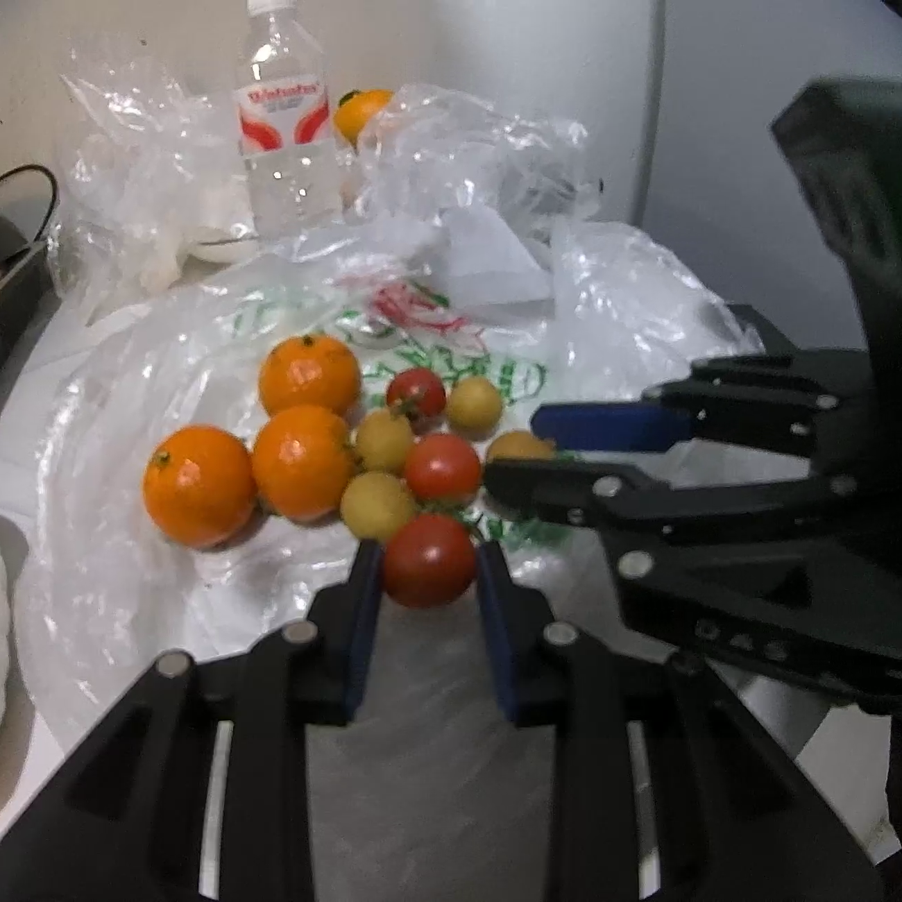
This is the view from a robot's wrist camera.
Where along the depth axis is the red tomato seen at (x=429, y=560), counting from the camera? 11 centimetres
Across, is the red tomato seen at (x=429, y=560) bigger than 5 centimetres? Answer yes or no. no
